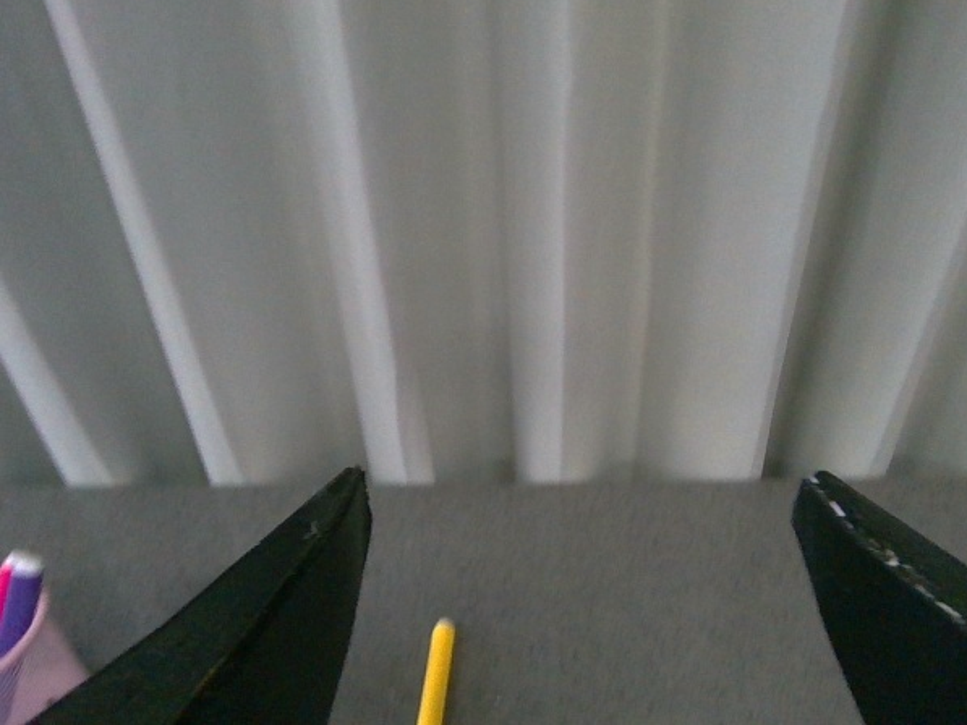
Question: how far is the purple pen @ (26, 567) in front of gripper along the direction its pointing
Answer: 7.2 in

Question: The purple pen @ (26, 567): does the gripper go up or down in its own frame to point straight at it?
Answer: Down

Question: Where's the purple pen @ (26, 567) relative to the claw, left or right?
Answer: Left

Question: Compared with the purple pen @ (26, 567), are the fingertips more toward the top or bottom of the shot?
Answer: Top

